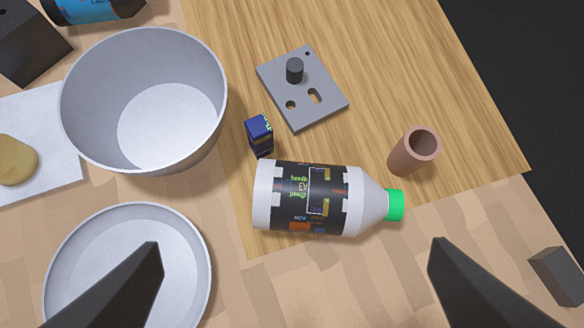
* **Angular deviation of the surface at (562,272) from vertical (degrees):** 90
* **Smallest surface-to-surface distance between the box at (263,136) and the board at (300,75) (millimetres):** 27
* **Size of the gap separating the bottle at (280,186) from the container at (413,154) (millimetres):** 23
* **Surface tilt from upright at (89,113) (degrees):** 16
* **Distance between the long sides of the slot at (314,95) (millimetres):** 11
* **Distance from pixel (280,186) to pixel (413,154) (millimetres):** 122
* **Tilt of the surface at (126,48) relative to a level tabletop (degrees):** 79
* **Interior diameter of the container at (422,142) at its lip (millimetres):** 26
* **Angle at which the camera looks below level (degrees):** 71
